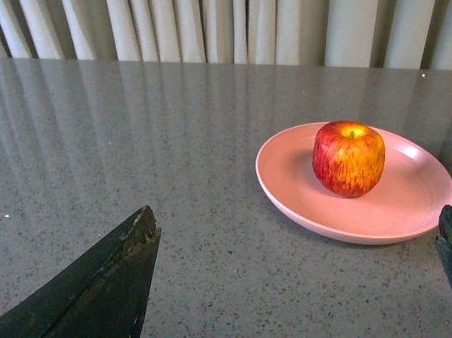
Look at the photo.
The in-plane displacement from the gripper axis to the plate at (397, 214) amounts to 12.0 cm right and 15.1 cm down.
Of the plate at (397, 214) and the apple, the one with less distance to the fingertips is the apple.
